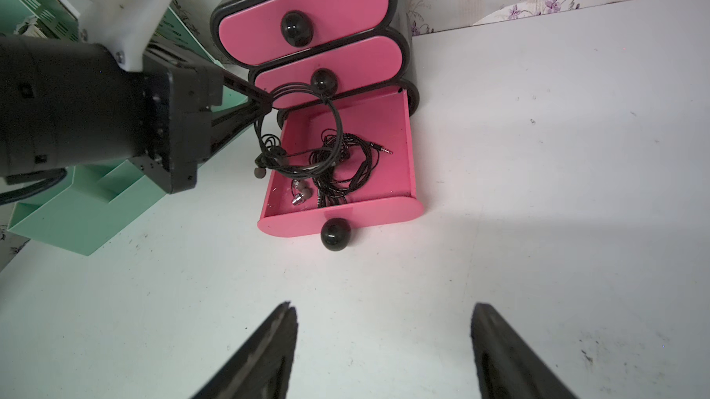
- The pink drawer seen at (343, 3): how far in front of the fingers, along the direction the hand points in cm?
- 22.5 cm.
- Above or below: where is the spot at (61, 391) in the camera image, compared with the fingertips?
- Below.
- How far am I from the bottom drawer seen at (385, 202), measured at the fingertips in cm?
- 15.8 cm.
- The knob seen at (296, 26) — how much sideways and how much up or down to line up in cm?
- 7.9 cm to the left, then 8.8 cm up.
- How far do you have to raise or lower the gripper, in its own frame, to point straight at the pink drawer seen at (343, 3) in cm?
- 10.6 cm up.
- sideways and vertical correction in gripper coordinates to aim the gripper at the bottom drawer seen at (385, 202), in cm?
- 0.5 cm to the right, then 5.3 cm down.
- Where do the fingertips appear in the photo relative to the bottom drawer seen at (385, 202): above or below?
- Below.
